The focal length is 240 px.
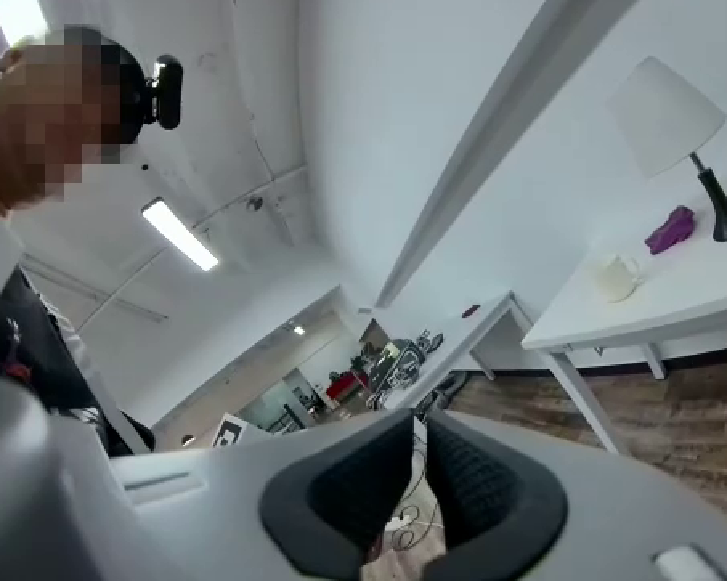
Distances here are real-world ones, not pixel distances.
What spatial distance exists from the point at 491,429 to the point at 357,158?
73.47 inches

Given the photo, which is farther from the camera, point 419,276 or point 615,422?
point 419,276

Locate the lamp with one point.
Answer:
(676, 121)

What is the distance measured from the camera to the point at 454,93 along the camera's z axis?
0.740 meters

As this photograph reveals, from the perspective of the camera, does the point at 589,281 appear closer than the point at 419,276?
Yes

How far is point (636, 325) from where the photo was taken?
0.868 ft

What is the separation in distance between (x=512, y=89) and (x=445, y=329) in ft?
5.337

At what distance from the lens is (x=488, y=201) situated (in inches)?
42.07

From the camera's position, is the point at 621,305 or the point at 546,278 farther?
the point at 546,278

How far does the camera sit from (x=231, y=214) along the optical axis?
9.010ft

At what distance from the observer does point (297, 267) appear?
3.839 metres

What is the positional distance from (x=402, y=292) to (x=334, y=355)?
10.244 feet

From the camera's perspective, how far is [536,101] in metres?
0.594

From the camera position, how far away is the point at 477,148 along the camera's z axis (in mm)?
949

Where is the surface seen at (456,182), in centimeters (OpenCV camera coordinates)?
(48.8, -60.1, 118.3)

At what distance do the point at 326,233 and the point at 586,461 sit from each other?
3538 millimetres

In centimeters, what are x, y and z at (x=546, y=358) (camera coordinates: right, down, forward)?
(52.3, 20.5, 55.8)

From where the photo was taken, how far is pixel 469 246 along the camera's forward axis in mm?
1382
